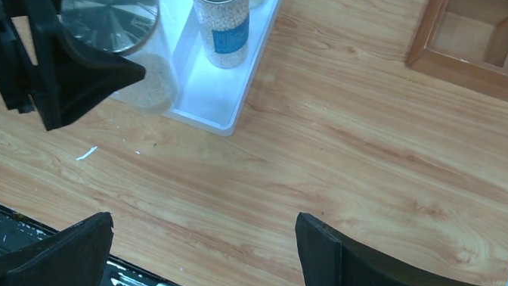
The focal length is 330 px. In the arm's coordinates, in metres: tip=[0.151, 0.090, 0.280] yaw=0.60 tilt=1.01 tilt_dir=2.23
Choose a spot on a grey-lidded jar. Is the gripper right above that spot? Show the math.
Grey-lidded jar: at (221, 11)
Where the gripper would land: (229, 222)
Offset right in the picture ≈ -0.001 m
Offset up in the picture ≈ 0.204 m
Picture right, in the arm's axes = (cos(yaw), sin(yaw)) = (cos(0.60), sin(0.60)) = (0.825, 0.565)
Picture up, in the arm's axes = (-sin(yaw), cos(yaw)) = (-0.565, 0.825)
Move = offset right * picture right + offset up * picture up = -0.001 * (0.825, 0.565) + 0.204 * (-0.565, 0.825) = (-0.116, 0.168) m
Target = tip + move = (0.151, 0.090) + (-0.116, 0.168) = (0.035, 0.258) m
Distance to move = sqrt((-0.116)^2 + 0.168^2) = 0.204 m
Lined up (within 0.02 m)? 0.204 >= 0.02, so no
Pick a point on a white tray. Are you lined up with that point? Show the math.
White tray: at (215, 88)
Where the gripper would land: (229, 222)
Offset right in the picture ≈ -0.018 m
Offset up in the picture ≈ 0.179 m
Picture right, in the arm's axes = (cos(yaw), sin(yaw)) = (cos(0.60), sin(0.60)) = (0.825, 0.565)
Picture up, in the arm's axes = (-sin(yaw), cos(yaw)) = (-0.565, 0.825)
Move = offset right * picture right + offset up * picture up = -0.018 * (0.825, 0.565) + 0.179 * (-0.565, 0.825) = (-0.116, 0.138) m
Target = tip + move = (0.151, 0.090) + (-0.116, 0.138) = (0.035, 0.228) m
Distance to move = sqrt((-0.116)^2 + 0.138^2) = 0.180 m
Lined up (within 0.02 m)? 0.180 >= 0.02, so no
